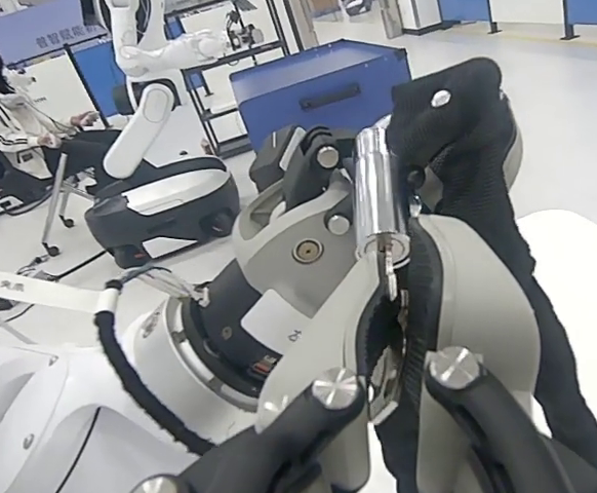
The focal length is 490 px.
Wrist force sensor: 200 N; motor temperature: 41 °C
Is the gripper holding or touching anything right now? Yes, it is holding a shiny metal piece with a cylinder at its top end.
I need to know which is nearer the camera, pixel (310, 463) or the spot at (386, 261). pixel (310, 463)
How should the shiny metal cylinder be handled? Grip it firmly but gently, since smooth metal can slip.
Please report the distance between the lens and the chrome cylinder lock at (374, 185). 14.6cm
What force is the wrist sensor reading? The wrist force sensor reads 200 N.
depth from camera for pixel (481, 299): 10.0cm
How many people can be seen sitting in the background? One person
